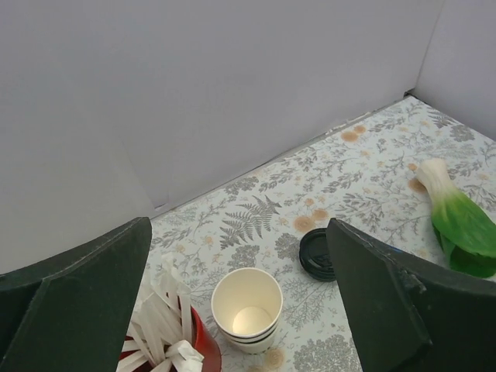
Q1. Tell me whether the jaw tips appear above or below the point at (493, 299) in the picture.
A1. above

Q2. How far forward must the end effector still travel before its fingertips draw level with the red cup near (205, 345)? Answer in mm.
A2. 10

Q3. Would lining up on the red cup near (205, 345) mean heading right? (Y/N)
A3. N

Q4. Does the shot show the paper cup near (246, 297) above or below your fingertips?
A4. below

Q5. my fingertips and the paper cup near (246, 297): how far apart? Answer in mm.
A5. 332

